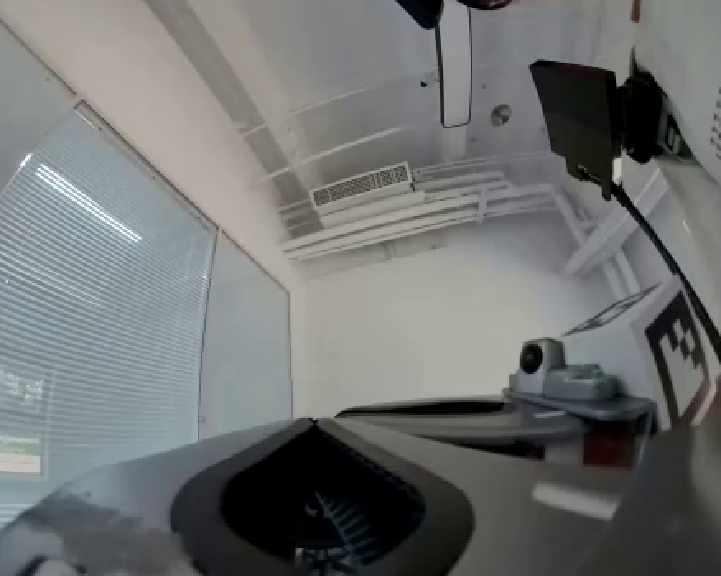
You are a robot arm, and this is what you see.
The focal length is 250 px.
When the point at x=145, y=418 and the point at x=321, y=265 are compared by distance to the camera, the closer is the point at x=145, y=418.
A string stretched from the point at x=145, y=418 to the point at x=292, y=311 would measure 1.64 m.
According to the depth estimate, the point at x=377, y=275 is 2.53 m from the camera.
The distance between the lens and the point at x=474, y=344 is 2.25 m.
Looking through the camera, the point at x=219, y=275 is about 1.15 m away.
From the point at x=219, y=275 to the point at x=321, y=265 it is 1.45 m.
